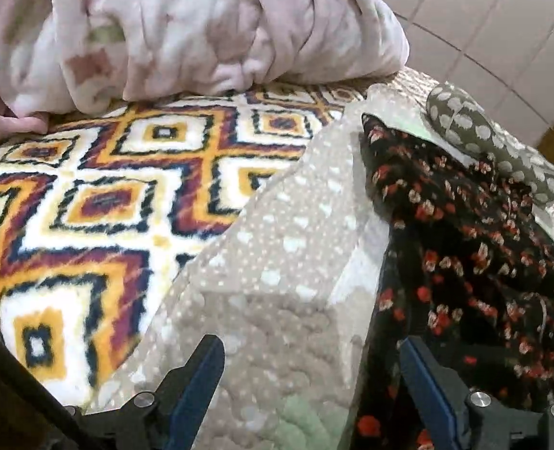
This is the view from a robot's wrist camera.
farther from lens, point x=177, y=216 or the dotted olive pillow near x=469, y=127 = the dotted olive pillow near x=469, y=127
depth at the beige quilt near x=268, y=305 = 0.188 m
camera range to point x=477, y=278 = 0.247 m
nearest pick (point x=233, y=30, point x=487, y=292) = point x=487, y=292
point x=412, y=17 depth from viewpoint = 1.550 m
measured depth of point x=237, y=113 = 0.356 m
